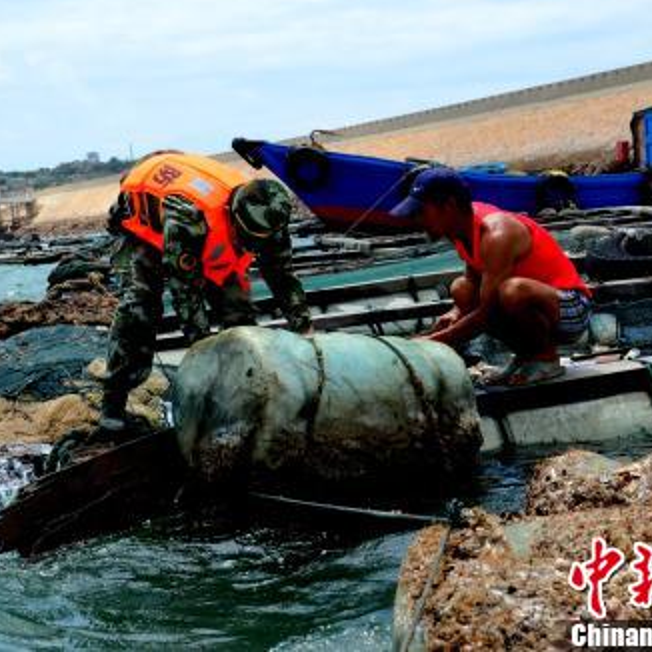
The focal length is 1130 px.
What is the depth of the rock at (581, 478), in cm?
411.7
